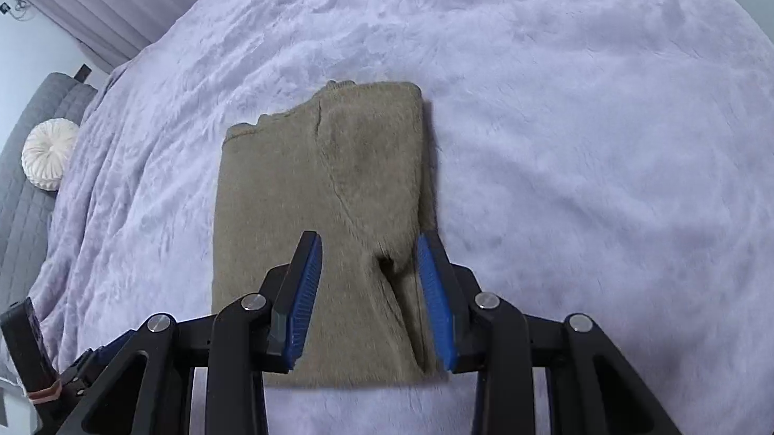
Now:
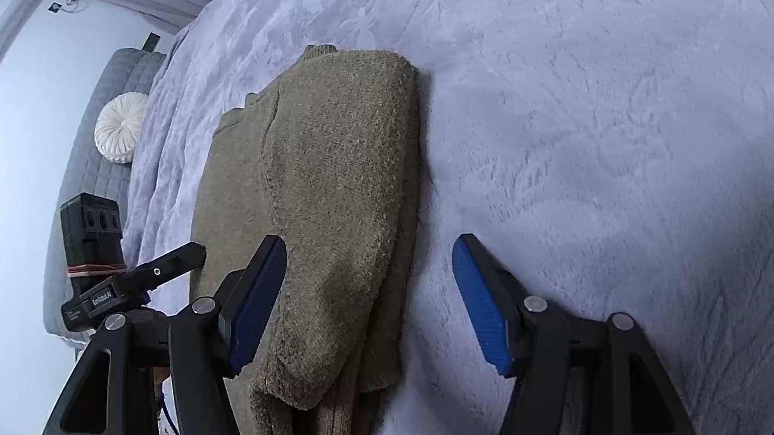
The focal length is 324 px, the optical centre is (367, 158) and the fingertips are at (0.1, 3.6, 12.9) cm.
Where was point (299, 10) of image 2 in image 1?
[317, 56]
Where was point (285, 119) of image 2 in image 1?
[336, 118]
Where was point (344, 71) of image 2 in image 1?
[380, 92]
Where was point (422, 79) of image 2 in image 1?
[425, 105]
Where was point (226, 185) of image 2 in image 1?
[258, 182]
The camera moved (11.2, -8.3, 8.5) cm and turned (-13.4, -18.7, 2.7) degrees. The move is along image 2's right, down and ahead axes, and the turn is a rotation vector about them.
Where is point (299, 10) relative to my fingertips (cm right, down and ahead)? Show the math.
In image 1: (317, 56)
Lens distortion: small
Without the rotation = (317, 56) rotated by (13.4, 18.7, -2.7) degrees = (417, -36)
Disparity in x = 417 - 299 = 118 px
Pixels from centre = 417 - 367 = 50 px
Depth = (focal length * move right - pixels from centre * move ahead) / disparity = (324 * 11.2 - 50 * 8.5) / 118 = (3628.8 - 425) / 118 = 3203.8 / 118 = 27.2 cm
Right of the camera ≈ -6.2 cm
Down from the camera ≈ -13.7 cm
Offset = (right, down, depth) - fingertips = (-6.2, -13.7, 27.2) - (0.1, 3.6, 12.9) = (-6.3, -17.3, 14.3) cm
Between the fingers? no
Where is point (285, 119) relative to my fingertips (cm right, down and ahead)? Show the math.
In image 1: (336, 118)
Lens distortion: small
Without the rotation = (336, 118) rotated by (13.4, 18.7, -2.7) degrees = (441, 34)
Disparity in x = 441 - 285 = 156 px
Pixels from centre = 441 - 367 = 74 px
Depth = (focal length * move right - pixels from centre * move ahead) / disparity = (324 * 11.2 - 74 * 8.5) / 156 = (3628.8 - 629) / 156 = 2999.8 / 156 = 19.2 cm
Right of the camera ≈ -5.0 cm
Down from the camera ≈ -2.4 cm
Offset = (right, down, depth) - fingertips = (-5.0, -2.4, 19.2) - (0.1, 3.6, 12.9) = (-5.1, -6.0, 6.3) cm
Between the fingers? no
